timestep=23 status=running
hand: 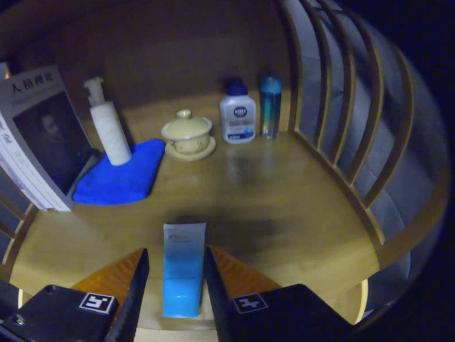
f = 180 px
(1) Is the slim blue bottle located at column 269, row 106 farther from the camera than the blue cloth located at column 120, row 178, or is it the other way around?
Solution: slim blue bottle
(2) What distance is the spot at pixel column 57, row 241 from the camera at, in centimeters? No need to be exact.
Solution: 15
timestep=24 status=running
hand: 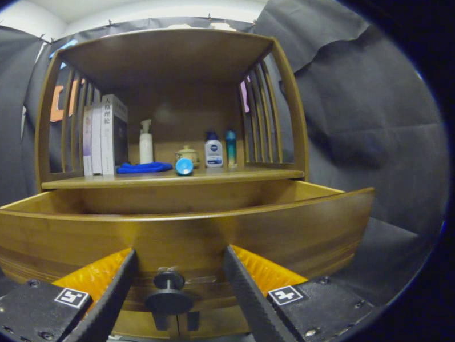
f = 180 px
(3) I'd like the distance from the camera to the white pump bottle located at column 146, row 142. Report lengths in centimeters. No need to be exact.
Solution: 55
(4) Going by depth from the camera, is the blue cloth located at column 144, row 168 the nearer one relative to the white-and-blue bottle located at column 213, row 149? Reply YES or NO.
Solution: YES
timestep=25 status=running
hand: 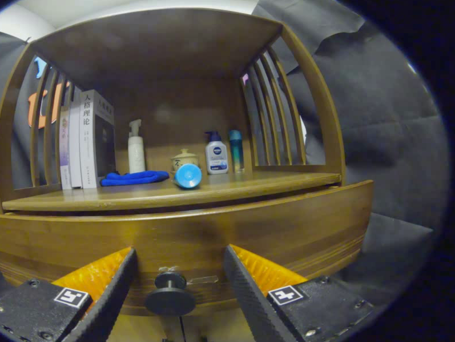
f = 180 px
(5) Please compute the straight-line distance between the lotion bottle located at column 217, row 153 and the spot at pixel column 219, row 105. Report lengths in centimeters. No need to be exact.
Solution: 18
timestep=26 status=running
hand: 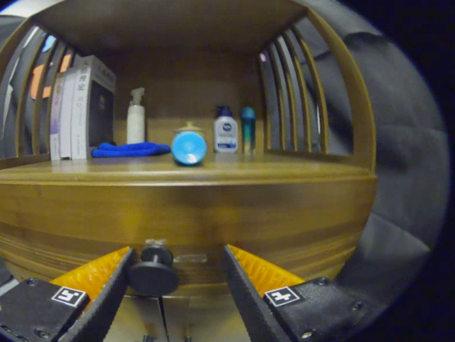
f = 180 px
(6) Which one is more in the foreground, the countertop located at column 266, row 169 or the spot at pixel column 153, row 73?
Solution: countertop located at column 266, row 169
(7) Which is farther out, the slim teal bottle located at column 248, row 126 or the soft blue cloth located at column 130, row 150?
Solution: slim teal bottle
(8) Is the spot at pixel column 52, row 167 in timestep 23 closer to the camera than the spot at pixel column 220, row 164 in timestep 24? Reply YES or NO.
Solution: YES
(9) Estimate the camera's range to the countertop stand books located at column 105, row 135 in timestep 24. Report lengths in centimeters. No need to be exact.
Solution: 41
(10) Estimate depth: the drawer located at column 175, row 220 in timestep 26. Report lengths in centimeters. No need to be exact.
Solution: 13
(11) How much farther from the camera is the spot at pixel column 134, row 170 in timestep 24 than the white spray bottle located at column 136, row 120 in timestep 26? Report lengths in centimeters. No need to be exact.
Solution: 6
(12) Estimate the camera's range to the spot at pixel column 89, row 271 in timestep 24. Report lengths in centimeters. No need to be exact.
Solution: 7
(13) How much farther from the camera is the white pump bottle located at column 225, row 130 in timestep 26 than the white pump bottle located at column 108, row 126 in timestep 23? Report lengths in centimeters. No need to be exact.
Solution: 21
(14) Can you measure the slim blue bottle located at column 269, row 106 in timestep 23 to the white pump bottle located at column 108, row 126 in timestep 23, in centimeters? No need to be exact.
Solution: 28
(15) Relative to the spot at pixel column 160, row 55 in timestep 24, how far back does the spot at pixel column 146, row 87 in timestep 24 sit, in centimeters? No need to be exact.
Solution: 19
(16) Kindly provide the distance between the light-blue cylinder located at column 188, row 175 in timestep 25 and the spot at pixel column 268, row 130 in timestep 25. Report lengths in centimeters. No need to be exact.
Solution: 32
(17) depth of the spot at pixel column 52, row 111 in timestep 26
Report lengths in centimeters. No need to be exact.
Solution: 23
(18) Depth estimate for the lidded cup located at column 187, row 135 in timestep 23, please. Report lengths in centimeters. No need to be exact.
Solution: 26
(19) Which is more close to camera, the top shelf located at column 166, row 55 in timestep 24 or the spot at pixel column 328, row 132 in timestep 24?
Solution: top shelf located at column 166, row 55 in timestep 24
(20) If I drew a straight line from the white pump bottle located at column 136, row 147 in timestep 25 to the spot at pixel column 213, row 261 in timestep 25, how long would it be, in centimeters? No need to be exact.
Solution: 41
